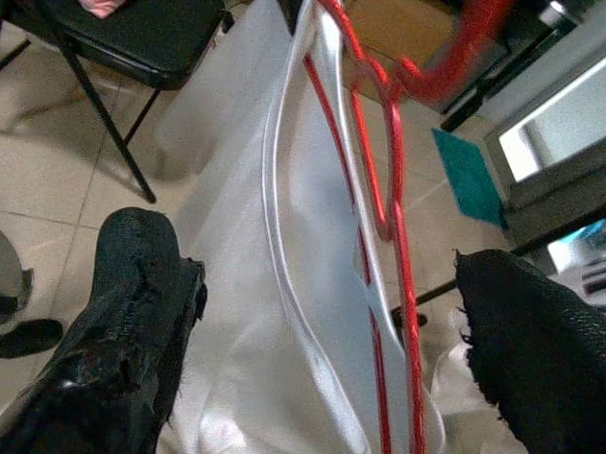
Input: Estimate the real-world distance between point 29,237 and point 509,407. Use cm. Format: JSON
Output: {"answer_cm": 106.1}
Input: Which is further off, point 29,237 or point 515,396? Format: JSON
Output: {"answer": "point 29,237"}
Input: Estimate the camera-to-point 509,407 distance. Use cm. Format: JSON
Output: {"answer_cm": 8.0}
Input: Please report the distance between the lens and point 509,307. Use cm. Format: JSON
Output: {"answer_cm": 7.9}
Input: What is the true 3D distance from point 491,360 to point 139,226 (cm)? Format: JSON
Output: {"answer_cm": 8.2}
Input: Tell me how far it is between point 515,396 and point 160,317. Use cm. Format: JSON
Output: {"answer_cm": 7.0}
